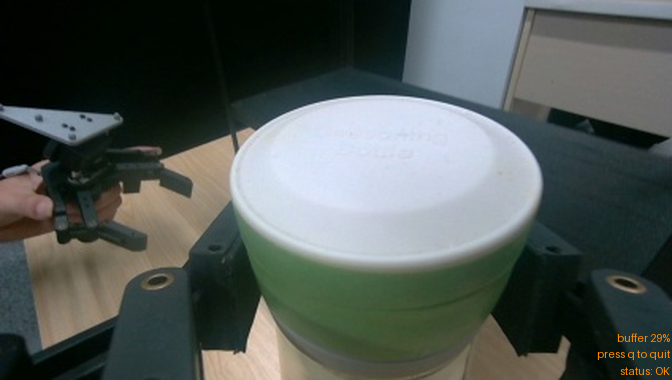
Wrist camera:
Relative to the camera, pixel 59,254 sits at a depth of 0.422 meters.
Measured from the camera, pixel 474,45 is 1.426 meters away.
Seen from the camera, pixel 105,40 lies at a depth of 0.947 meters.
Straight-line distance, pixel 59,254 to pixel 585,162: 0.580 meters.
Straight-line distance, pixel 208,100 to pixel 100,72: 0.312 meters.
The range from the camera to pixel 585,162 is 0.295 meters.
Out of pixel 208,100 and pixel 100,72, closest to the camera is pixel 100,72.
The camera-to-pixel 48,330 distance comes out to 0.337 meters.
